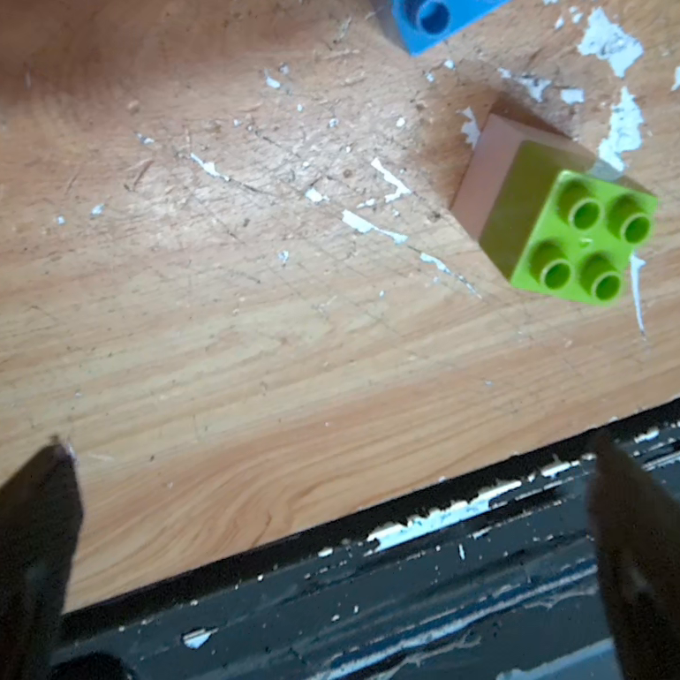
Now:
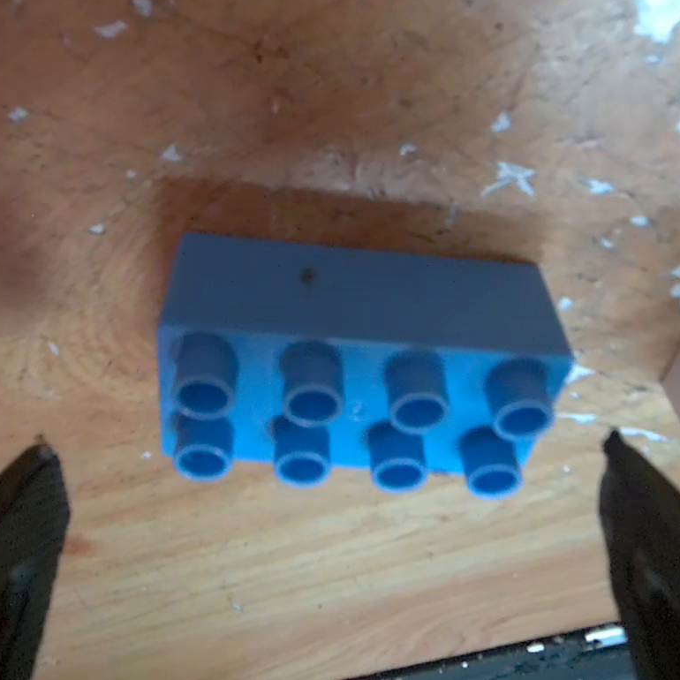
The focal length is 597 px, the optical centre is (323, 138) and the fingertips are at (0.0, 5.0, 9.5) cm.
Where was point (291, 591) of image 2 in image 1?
[132, 431]
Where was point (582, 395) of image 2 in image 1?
[400, 214]
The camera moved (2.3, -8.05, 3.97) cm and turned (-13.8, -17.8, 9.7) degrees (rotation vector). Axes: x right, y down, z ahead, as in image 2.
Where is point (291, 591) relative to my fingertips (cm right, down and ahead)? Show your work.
In image 1: (132, 431)
Lens distortion: small
Without the rotation = (132, 431) rotated by (13.8, 17.8, -9.7) degrees = (365, 271)
Parallax in y = 271 − 591 = -320 px
Pixels from centre = 271 − 138 = 133 px
Depth = (focal length × move down − pixels from centre × move ahead) / parallax = (597 × (-8.05) − 133 × 3.97) / (-320) = (-4805.85 − 528.01) / (-320) = -5333.86 / (-320) = 16.7 cm
Right of the camera ≈ -0.9 cm
Down from the camera ≈ 11.9 cm
From the fingertips = (right, down, depth) − fingertips = (-0.9, 11.9, 16.7) − (0.0, 5.0, 9.5) = (-0.9, 6.9, 7.2) cm
Is that point where the fingertips would close? no
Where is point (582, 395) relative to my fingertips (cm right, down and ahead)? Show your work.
In image 1: (400, 214)
Lens distortion: small
Without the rotation = (400, 214) rotated by (13.8, 17.8, -9.7) degrees = (604, 37)
Parallax in y = 37 − 395 = -358 px
Pixels from centre = 37 − 138 = -101 px
Depth = (focal length × move down − pixels from centre × move ahead) / parallax = (597 × (-8.05) − (-101) × 3.97) / (-358) = (-4805.85 − (-400.97)) / (-358) = -4404.88 / (-358) = 12.3 cm
Right of the camera ≈ 5.3 cm
Down from the camera ≈ 5.0 cm
From the fingertips = (right, down, depth) − fingertips = (5.3, 5.0, 12.3) − (0.0, 5.0, 9.5) = (5.3, 0.0, 2.8) cm
Is that point where the fingertips would close? no
